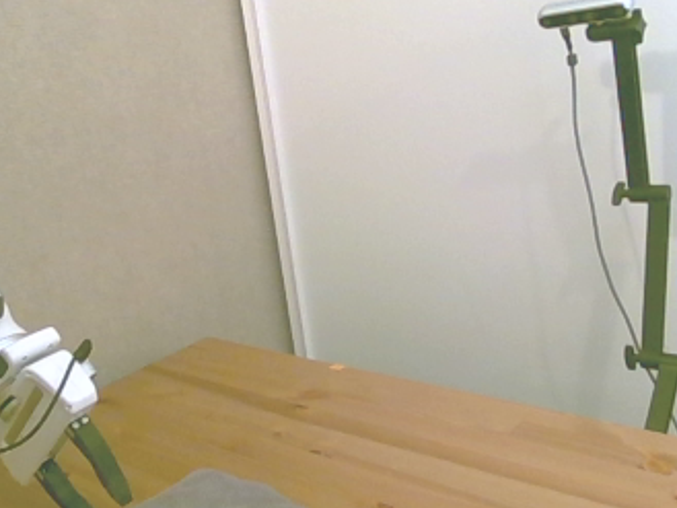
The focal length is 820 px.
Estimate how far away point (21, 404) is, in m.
0.88
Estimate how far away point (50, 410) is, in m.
0.85
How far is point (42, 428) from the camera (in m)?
0.87
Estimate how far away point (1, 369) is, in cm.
85.0
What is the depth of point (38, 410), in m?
0.86
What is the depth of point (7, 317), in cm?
91.3
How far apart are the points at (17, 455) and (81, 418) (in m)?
0.12
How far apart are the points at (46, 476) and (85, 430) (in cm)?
10.4
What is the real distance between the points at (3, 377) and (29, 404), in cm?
4.3
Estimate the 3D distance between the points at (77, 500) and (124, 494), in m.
0.09
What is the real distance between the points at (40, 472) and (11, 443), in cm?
4.6
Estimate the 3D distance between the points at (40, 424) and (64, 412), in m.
0.06
